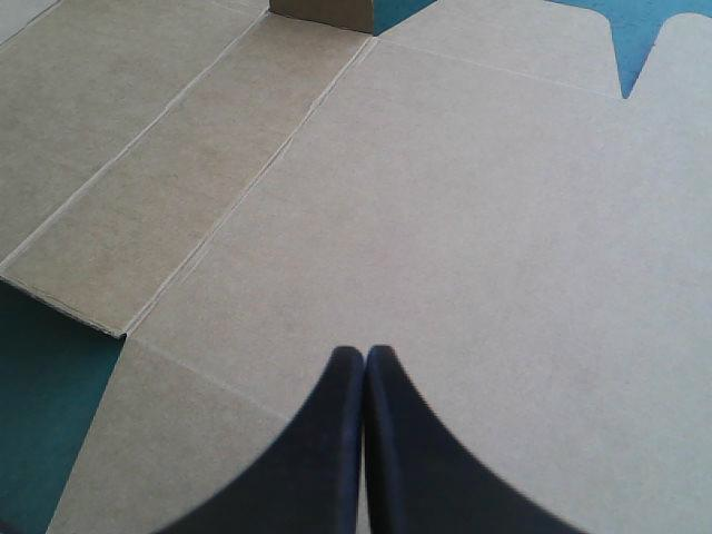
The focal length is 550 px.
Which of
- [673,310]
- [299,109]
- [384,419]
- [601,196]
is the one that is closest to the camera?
[384,419]

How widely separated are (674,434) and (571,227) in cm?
11.5

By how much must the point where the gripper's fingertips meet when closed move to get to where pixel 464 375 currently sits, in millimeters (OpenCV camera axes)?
(50, 31, 139)

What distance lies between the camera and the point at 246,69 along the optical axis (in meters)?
0.401

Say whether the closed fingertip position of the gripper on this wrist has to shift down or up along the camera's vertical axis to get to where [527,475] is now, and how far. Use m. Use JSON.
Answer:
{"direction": "down", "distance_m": 0.067}

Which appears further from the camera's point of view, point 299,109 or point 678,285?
point 299,109

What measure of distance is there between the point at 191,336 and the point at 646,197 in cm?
26.3

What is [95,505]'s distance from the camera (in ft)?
0.769

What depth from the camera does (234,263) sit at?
0.302 metres

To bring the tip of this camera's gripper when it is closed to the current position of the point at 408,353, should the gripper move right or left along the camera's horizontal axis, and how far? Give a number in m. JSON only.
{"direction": "right", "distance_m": 0.025}

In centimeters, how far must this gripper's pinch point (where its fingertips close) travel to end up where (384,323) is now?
15.7

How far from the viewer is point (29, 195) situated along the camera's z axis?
1.108 feet

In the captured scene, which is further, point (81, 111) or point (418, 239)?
point (81, 111)

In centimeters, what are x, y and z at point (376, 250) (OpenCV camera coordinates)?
(1.2, 0.5, 30.4)

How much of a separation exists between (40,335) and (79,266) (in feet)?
0.137

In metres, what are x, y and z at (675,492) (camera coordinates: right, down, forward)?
(0.133, 0.104, 0.229)

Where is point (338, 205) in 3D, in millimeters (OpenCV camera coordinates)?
(-10, -21, 323)

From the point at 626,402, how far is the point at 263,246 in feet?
0.646

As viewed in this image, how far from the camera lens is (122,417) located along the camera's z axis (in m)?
0.256

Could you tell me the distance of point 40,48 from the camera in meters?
0.427

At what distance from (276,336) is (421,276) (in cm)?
8.2

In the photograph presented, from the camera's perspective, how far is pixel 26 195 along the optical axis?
338mm

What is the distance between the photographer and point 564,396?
0.833ft

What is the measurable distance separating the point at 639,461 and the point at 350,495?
0.218 m

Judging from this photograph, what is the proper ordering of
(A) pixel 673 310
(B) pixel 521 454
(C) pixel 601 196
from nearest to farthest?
(B) pixel 521 454 < (A) pixel 673 310 < (C) pixel 601 196

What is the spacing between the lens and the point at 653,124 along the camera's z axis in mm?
350

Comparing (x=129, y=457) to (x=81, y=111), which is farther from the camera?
(x=81, y=111)
